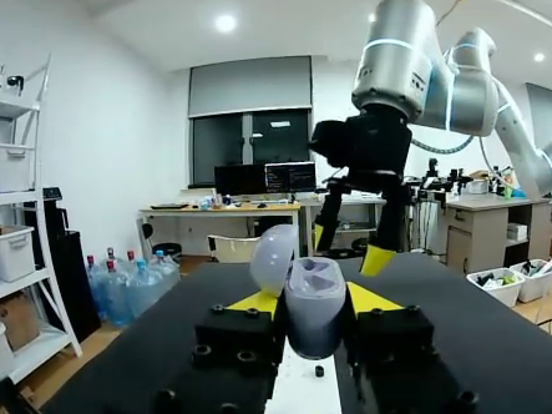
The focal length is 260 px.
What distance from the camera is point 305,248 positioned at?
8.569 feet

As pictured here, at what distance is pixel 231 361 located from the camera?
7.1 cm

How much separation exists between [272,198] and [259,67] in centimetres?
163.7

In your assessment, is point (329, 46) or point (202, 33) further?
point (329, 46)

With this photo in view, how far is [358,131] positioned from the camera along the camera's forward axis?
0.26 metres

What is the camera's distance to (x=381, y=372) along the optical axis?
2.41 inches

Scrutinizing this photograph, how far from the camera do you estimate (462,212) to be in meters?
1.55

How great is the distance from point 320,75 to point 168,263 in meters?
2.62

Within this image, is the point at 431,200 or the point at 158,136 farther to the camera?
the point at 158,136

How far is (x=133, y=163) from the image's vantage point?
8.023 feet

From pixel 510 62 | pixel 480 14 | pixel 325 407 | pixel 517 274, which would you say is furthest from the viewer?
pixel 510 62

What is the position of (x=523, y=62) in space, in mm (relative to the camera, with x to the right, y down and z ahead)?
(3142, -1831, 1824)

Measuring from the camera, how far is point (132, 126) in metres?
2.38

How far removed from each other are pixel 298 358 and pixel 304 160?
2855 millimetres

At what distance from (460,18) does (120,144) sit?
3.48 m

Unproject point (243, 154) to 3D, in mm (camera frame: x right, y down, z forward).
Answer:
(-402, -637, 3140)

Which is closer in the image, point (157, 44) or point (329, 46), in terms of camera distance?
point (157, 44)

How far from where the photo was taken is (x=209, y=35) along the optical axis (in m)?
2.20

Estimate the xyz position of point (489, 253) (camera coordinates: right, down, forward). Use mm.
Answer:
(1491, 376, 1395)

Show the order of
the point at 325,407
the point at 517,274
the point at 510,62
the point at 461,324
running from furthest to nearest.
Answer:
the point at 510,62
the point at 517,274
the point at 461,324
the point at 325,407

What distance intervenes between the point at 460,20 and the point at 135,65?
3.35m

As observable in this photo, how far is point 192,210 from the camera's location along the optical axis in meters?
2.44

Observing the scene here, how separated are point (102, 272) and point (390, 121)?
6.501 ft
